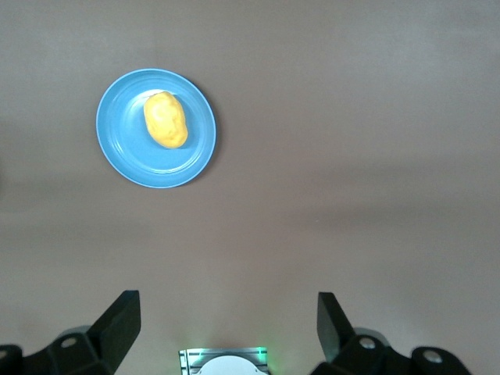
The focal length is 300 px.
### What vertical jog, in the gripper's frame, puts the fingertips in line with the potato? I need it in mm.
You need 142 millimetres up.

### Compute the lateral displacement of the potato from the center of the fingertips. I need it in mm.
Should be 123 millimetres left.

